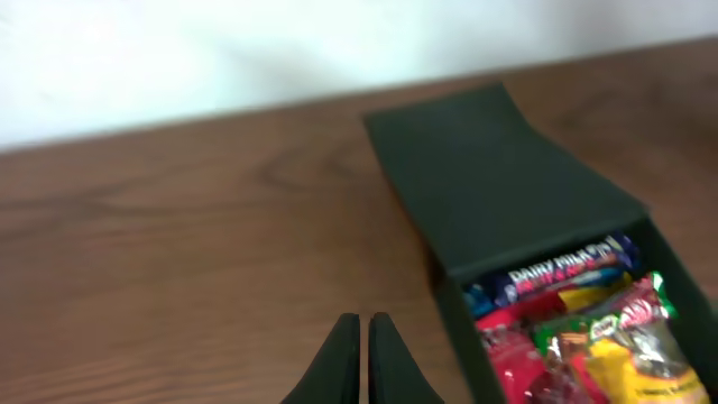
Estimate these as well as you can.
- quick q: the container located at x=506, y=192 farther from cam than pixel x=405, y=367?
- Yes.
- how far between the container located at x=506, y=192 and pixel x=154, y=222
(in inches) Tell me briefly.
- Roughly 15.3 inches in a straight line.
- Is pixel x=251, y=176 more remote from the camera than pixel x=653, y=237?
- Yes.
- dist pixel x=653, y=237 to pixel x=251, y=176 in inches? Tell me briefly.
- About 16.3 inches.
- For this image, determine the depth of pixel x=80, y=98. (in inches) Answer in a sentence.
- The depth is 17.1 inches.
- Roughly how far is pixel x=509, y=20 from pixel x=467, y=368 in the actual scene in inches? Answer in a sentence.
- The distance is about 16.5 inches.
